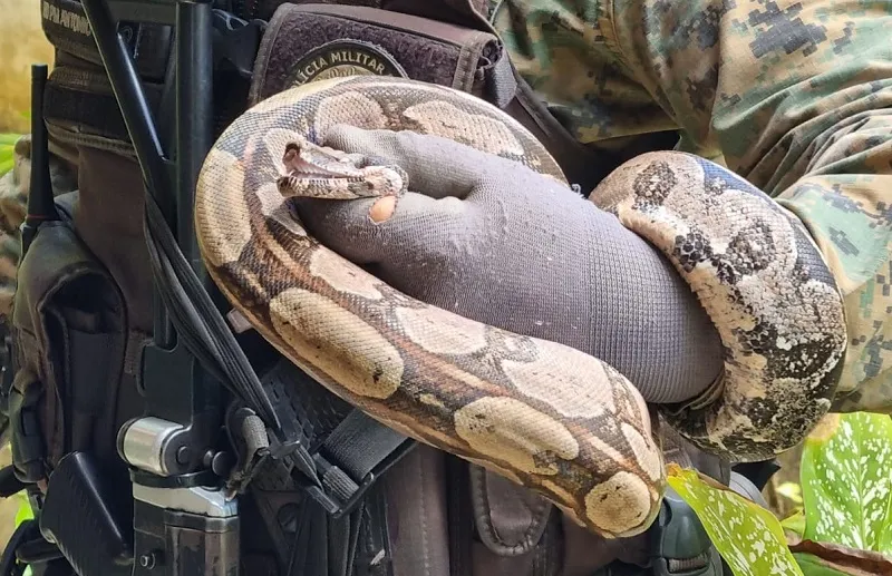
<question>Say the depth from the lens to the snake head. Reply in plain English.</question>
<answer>From the lens, the snake head is about 619 mm away.</answer>
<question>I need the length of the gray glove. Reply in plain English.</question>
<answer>The longest visible dimension of the gray glove is 218 mm.</answer>
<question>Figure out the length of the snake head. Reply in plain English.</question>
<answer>Lengthwise, the snake head comes in at around 59 mm.</answer>
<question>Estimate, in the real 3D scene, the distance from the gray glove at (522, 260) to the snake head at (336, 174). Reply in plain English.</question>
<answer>The estimated distance from the snake head at (336, 174) to the gray glove at (522, 260) is 97 mm.</answer>
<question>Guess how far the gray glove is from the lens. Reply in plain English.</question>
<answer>In camera coordinates, the gray glove has a depth of 627 mm.</answer>
